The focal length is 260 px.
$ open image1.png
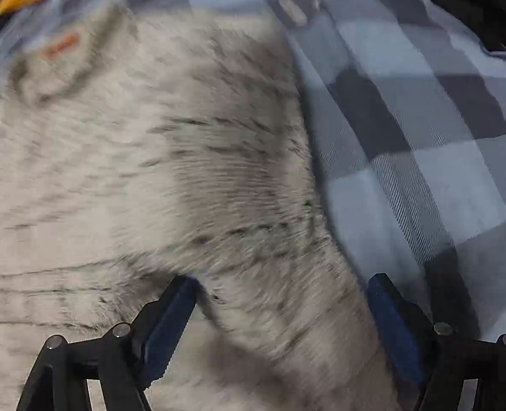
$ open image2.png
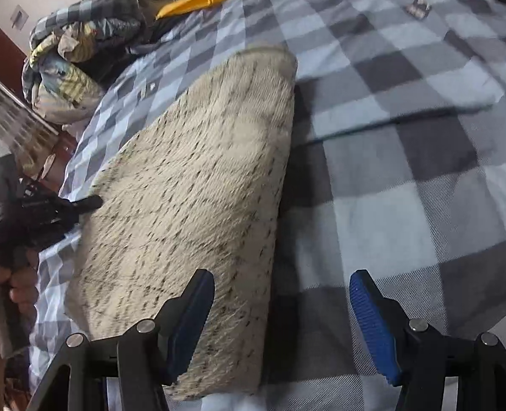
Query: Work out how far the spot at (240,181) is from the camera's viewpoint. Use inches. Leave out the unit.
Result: 6.2
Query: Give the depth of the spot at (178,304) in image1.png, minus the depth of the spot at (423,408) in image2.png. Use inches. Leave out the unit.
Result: 2.4
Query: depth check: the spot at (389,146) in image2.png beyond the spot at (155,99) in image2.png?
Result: no
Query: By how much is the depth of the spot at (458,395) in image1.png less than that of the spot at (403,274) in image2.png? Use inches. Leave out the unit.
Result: 3.9
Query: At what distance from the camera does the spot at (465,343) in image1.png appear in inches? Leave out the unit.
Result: 2.1
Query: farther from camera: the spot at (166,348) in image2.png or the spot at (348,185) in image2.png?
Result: spot at (348,185) in image2.png
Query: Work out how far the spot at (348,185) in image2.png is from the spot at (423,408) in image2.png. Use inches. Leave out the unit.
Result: 6.2
